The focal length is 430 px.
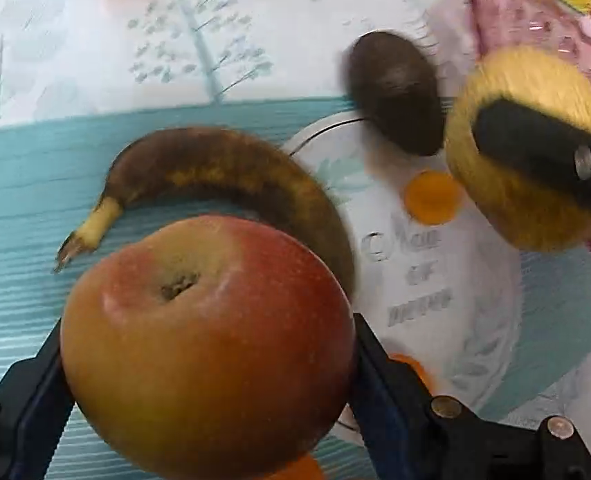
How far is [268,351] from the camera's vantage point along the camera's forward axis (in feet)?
0.249

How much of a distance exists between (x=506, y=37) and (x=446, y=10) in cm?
6.4

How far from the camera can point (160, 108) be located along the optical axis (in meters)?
0.214

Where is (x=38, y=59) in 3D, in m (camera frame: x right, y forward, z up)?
(-0.144, 0.195, 0.104)

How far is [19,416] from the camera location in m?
0.064

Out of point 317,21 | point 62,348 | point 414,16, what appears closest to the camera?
point 62,348

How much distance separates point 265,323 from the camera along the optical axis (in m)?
0.077

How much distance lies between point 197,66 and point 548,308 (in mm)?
298

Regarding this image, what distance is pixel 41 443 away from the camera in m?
0.068

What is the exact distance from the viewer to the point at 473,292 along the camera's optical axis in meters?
0.256

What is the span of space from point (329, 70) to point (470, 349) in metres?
0.197

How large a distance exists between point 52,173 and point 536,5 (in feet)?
1.334

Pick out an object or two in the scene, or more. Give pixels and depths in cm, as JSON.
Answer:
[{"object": "red-and-yellow apple", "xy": [207, 348], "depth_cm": 7.2}, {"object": "browned banana", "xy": [223, 186], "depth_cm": 18.8}]

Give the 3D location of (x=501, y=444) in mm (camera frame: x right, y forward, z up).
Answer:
(45, 75, -43)

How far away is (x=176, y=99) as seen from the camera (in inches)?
8.60

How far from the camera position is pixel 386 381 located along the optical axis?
9.0 centimetres

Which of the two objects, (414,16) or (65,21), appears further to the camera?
(414,16)

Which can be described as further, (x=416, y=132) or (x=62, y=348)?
(x=416, y=132)
